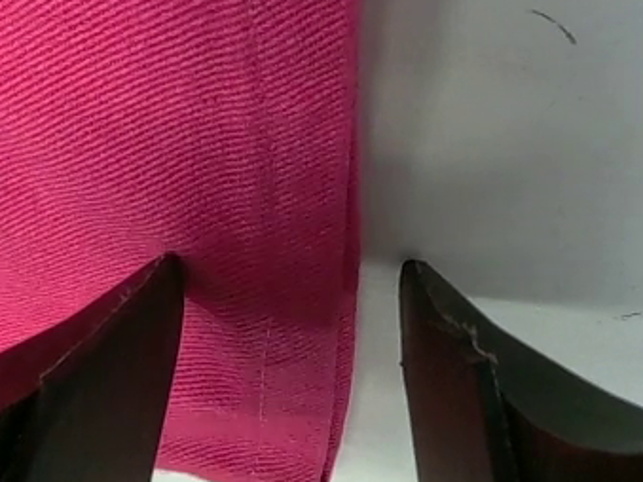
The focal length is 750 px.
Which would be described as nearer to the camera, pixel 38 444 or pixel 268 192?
pixel 38 444

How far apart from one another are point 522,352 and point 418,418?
3.0 cm

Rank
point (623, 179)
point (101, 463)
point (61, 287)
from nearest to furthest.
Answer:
point (101, 463) < point (623, 179) < point (61, 287)

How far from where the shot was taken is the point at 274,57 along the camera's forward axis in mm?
116

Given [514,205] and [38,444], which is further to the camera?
[514,205]

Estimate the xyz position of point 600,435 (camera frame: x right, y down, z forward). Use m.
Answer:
(0.025, 0.017, 0.066)

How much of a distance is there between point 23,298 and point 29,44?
71 mm

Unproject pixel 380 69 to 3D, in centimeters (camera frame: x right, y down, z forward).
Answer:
(0.9, -2.8, 11.8)

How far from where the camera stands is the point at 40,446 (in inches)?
2.93

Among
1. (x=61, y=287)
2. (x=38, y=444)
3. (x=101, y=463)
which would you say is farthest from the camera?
(x=61, y=287)

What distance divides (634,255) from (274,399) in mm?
88

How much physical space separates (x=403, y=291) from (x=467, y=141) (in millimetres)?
32

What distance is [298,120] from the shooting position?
0.124 meters

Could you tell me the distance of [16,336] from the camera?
0.187 m

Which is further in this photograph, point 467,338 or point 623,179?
point 623,179

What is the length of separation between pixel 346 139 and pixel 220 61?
0.024 m

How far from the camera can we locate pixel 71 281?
0.540 ft

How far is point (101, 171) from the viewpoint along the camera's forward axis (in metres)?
0.140

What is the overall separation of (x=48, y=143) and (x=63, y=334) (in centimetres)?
5.1

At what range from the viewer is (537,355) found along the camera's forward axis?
0.315 ft

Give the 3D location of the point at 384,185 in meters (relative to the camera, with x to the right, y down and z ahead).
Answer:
(0.011, -0.010, 0.135)

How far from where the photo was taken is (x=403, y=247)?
0.144m

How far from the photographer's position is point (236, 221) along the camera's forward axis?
14.1 centimetres
